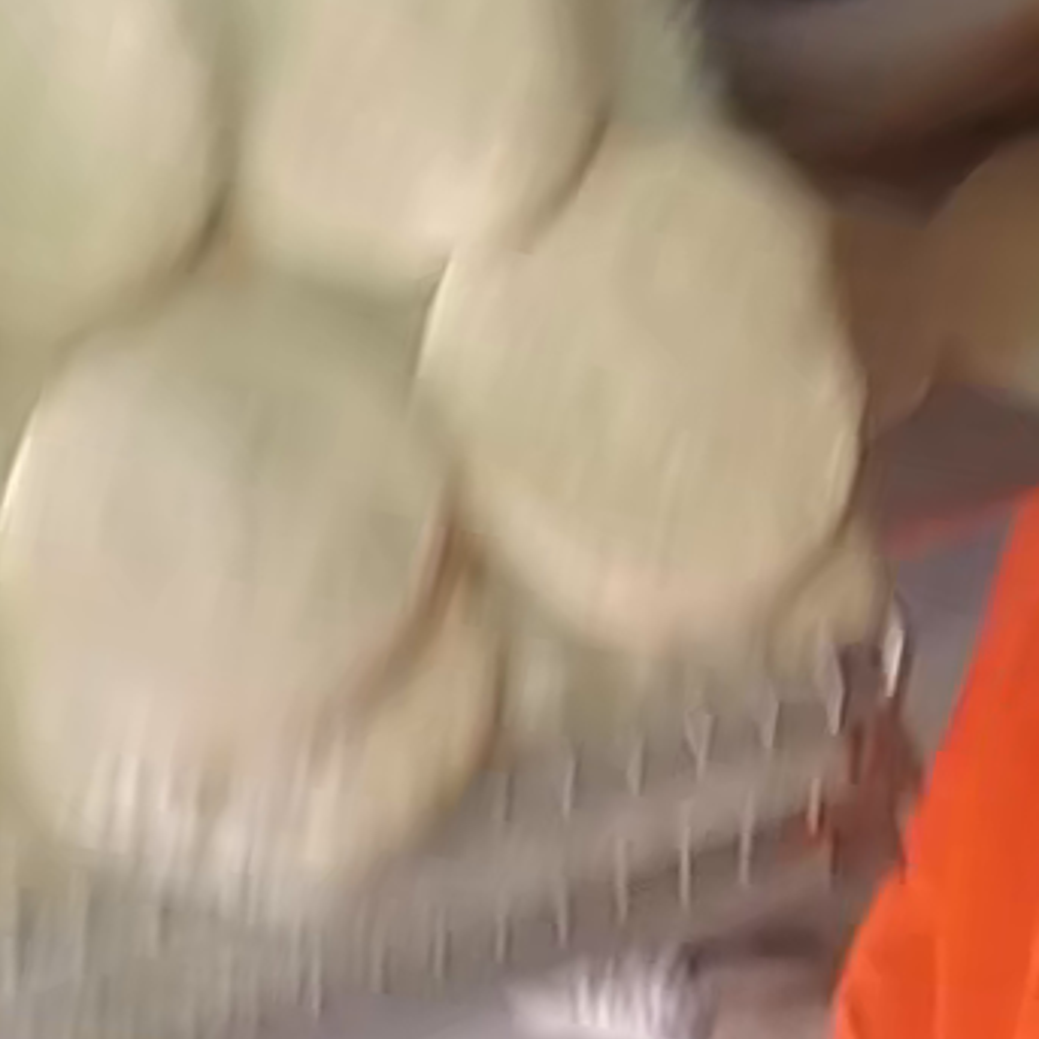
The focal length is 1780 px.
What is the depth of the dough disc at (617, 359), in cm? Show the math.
Endpoints: (648, 135), (648, 664)
Real span ≈ 10.8 cm
Span in the image = 664 - 135 = 529 px
Depth = focal length * real span / span in the image = 1780 * 10.8 / 529 = 36.3 cm
